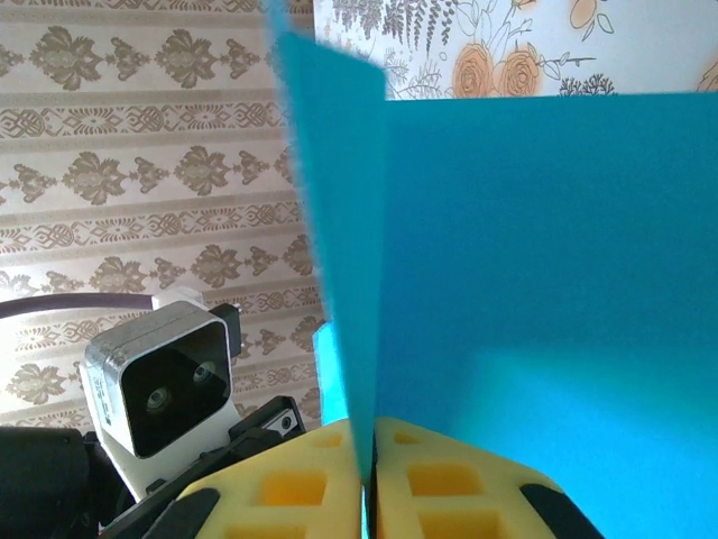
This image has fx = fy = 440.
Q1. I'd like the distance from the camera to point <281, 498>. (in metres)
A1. 0.070 m

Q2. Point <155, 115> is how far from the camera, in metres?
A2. 0.564 m

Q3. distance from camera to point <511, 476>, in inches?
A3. 2.5 in

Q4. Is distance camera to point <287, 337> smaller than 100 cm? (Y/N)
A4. Y

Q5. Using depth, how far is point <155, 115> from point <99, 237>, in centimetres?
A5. 18.2 cm

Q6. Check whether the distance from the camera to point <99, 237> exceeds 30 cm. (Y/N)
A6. Y

